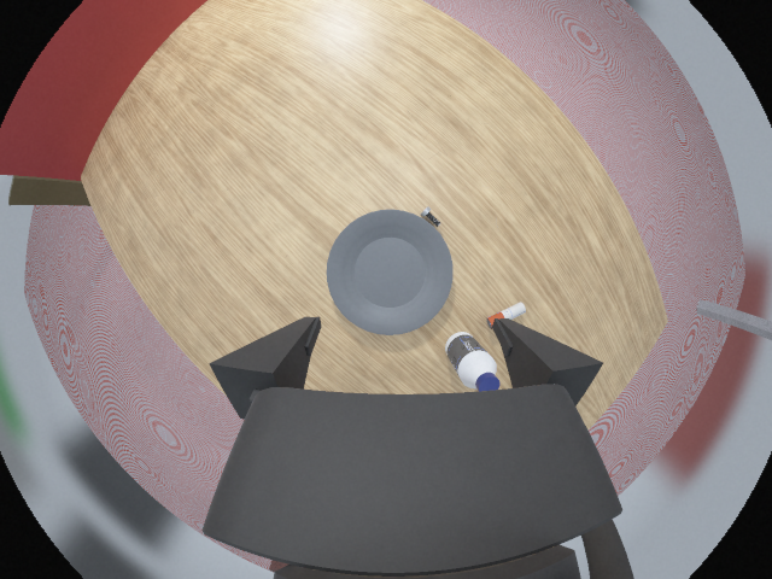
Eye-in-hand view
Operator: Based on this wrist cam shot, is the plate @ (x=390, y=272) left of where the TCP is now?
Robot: Yes.
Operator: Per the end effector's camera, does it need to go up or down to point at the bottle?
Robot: Down.
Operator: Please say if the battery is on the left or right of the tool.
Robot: Right.
